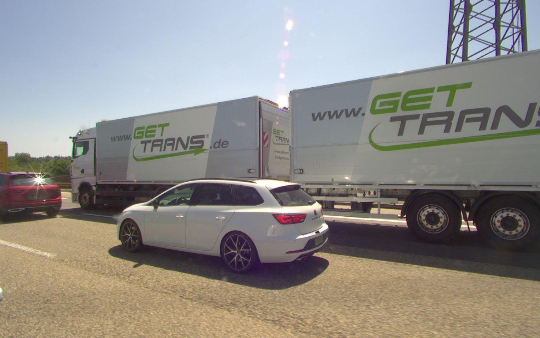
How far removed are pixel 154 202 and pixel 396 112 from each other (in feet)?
17.7

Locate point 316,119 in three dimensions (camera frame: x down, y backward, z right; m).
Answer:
(-1.21, -7.72, 1.19)

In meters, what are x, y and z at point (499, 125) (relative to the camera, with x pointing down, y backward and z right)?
(-0.79, -5.78, 4.40)

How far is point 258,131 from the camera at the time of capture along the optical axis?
8658mm

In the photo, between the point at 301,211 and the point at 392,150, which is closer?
the point at 301,211

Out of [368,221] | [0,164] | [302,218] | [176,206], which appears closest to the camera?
[302,218]

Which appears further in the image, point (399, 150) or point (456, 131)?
point (399, 150)

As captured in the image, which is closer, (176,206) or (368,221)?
(176,206)

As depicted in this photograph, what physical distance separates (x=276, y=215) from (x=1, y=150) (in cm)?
2793

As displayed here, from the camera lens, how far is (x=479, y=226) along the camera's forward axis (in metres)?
7.73

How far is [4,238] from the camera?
7.23m

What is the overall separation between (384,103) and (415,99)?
2.10ft

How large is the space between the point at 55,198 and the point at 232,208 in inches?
368

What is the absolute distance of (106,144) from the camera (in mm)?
12392

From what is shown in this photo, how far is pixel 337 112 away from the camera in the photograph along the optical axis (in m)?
7.45

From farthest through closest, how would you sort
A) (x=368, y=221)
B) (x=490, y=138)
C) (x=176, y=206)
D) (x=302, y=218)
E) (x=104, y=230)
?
1. (x=368, y=221)
2. (x=104, y=230)
3. (x=490, y=138)
4. (x=176, y=206)
5. (x=302, y=218)

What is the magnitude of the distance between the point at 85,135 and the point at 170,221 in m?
10.7

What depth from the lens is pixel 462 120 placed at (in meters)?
6.10

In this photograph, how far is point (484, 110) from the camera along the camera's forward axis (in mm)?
5926

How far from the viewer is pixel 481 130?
5.93 m

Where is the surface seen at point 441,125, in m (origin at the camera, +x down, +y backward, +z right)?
(-0.87, -6.27, 3.57)

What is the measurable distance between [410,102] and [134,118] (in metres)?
9.59

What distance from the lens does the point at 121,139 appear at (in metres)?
11.8
